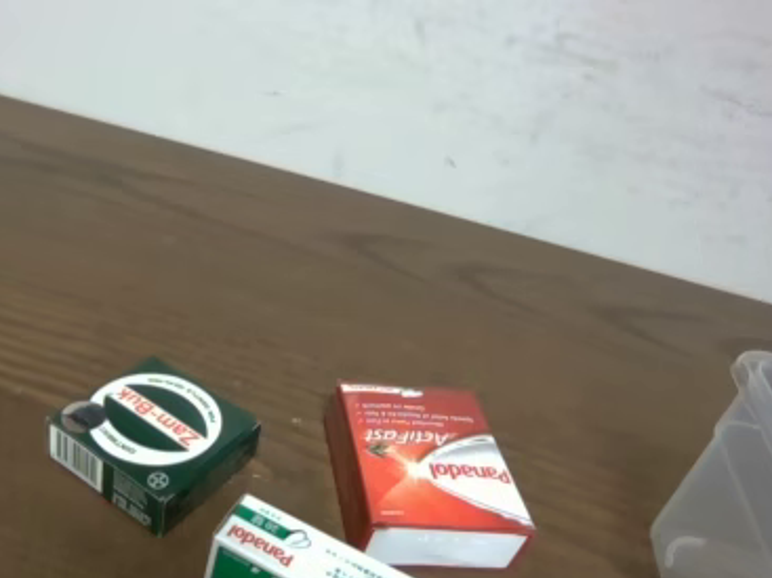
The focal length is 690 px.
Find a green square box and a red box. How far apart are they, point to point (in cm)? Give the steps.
Green square box: at (152, 440), depth ≈ 27.9 cm
Red box: at (428, 492), depth ≈ 28.2 cm
Offset in the image plane ≈ 11.5 cm
Depth offset = 28.2 - 27.9 = 0.3 cm
Total distance = sqrt(offset in the image plane^2 + depth offset^2) = sqrt(11.5^2 + 0.3^2) = 11.5 cm
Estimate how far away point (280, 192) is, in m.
0.558
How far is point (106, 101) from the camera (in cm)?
58.6
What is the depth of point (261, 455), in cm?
32.2
